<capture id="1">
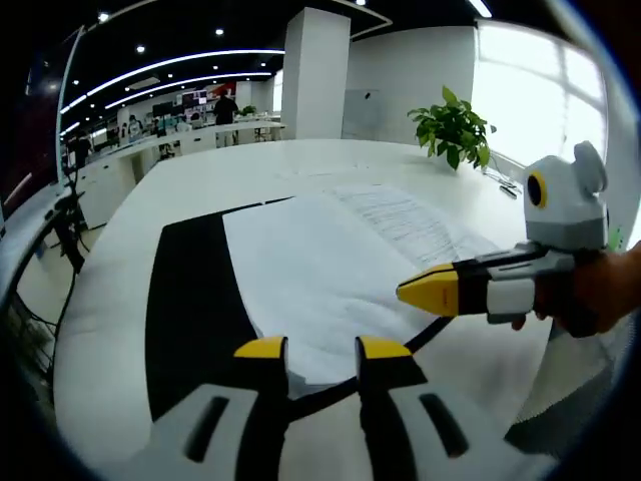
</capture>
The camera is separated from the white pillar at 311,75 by 213 centimetres.
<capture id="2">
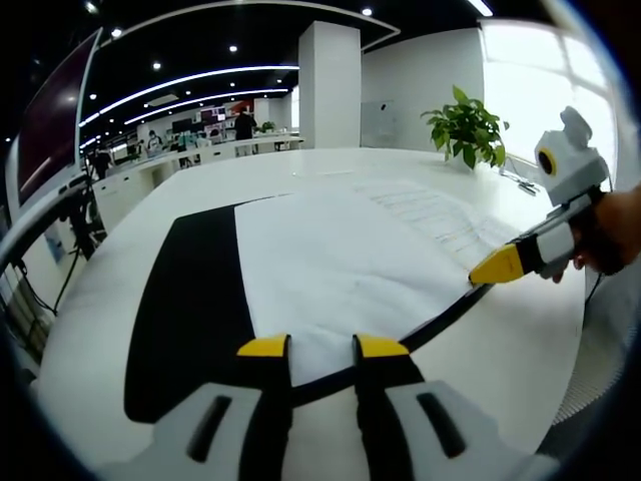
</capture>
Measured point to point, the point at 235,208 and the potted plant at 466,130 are 85 centimetres apart.
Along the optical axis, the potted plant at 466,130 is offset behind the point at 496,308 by 47 centimetres.
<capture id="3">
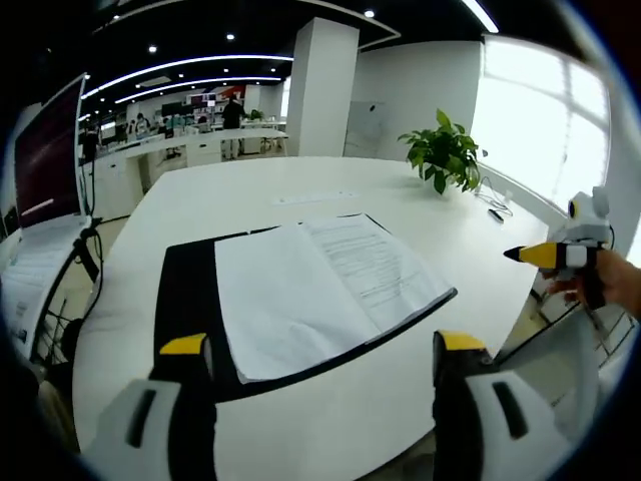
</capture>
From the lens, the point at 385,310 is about 28 centimetres away.
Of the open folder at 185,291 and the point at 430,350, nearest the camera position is the point at 430,350.
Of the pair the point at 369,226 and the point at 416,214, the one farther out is the point at 416,214.
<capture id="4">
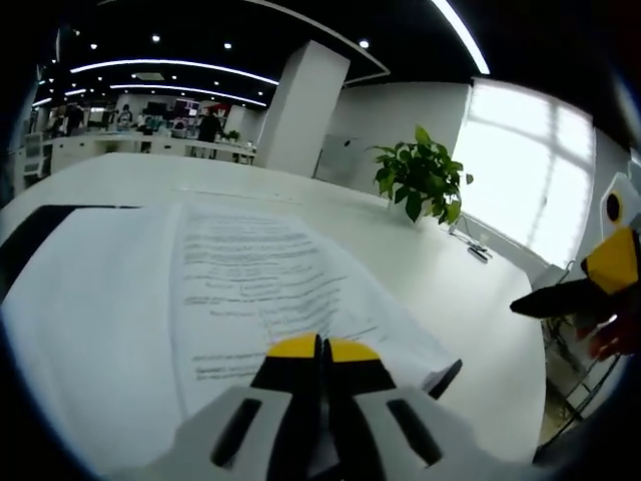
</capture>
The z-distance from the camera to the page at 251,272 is 16 centimetres.
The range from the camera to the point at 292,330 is 12 centimetres.
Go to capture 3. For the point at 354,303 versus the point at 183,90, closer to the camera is the point at 354,303.
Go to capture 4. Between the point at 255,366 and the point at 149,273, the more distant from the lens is the point at 149,273.
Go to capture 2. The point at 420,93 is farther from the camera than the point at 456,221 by 201 centimetres.
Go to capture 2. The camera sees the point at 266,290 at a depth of 16 centimetres.
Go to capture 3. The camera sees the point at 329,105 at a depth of 250 centimetres.
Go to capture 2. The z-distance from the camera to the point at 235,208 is 32 centimetres.
